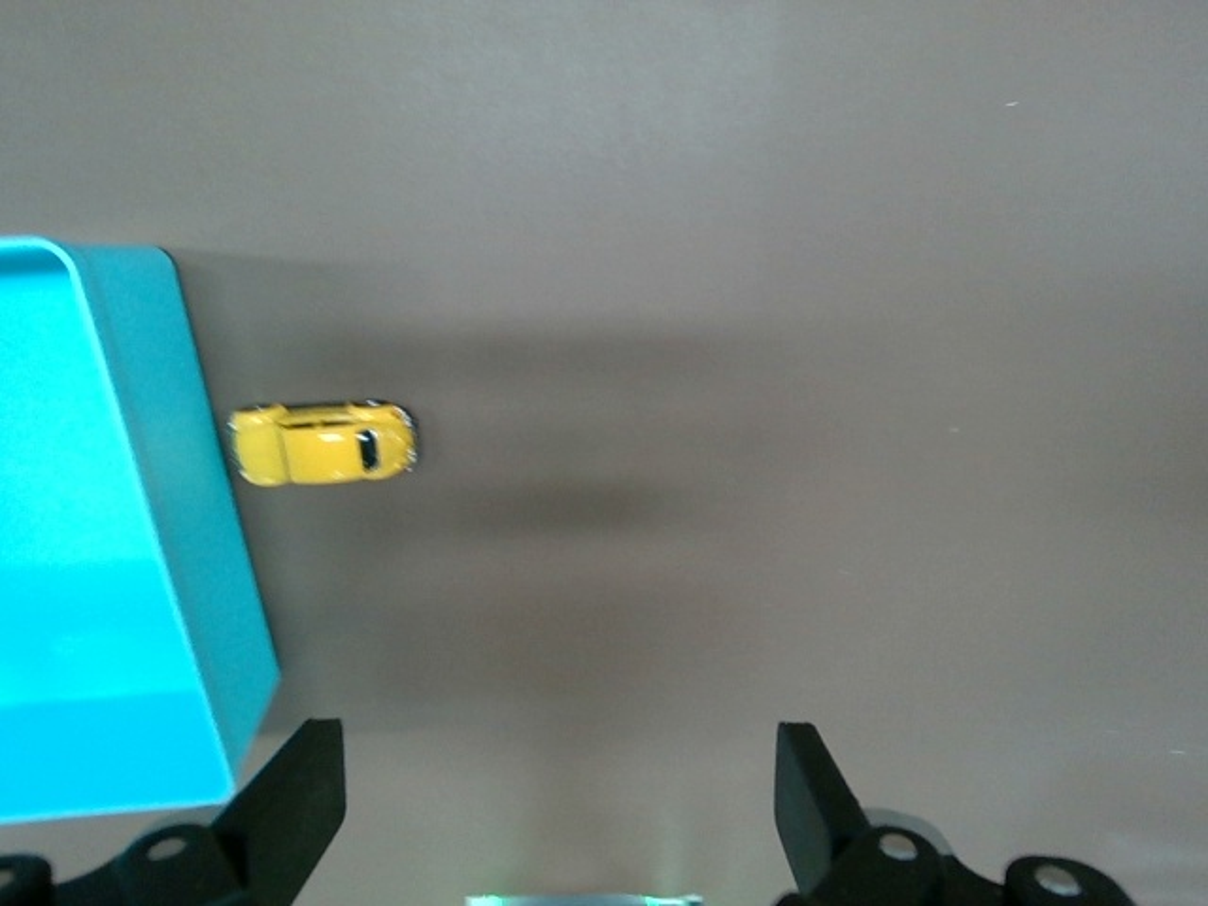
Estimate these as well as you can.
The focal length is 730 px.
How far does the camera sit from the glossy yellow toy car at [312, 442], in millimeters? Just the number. 429
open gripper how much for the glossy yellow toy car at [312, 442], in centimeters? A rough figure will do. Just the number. 5
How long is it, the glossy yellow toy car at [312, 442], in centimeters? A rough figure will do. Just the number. 11
